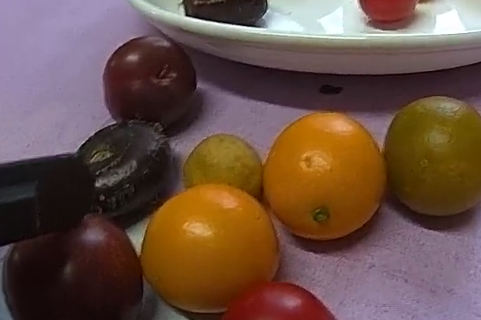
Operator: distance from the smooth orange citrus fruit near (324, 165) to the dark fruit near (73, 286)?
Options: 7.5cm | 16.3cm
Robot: 7.5cm
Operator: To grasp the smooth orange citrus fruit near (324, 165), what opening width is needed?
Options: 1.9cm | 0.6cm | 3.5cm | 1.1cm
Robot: 3.5cm
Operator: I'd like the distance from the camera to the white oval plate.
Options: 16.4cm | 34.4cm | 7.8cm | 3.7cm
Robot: 16.4cm
